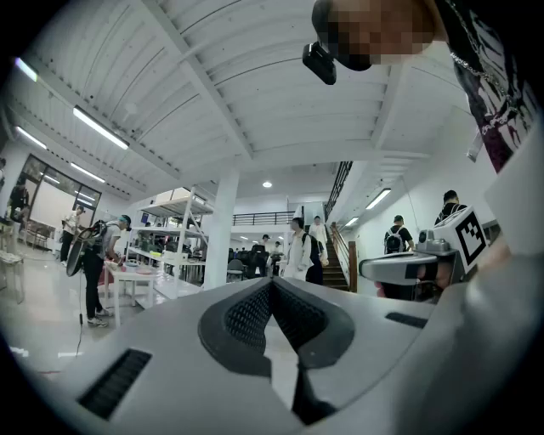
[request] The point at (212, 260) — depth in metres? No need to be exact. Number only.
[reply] 1.6
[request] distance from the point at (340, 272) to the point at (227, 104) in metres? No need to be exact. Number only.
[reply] 4.5
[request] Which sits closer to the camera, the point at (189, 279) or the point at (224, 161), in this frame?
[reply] point at (224, 161)
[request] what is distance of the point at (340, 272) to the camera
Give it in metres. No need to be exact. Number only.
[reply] 3.3
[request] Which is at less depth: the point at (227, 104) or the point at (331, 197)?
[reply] point at (227, 104)
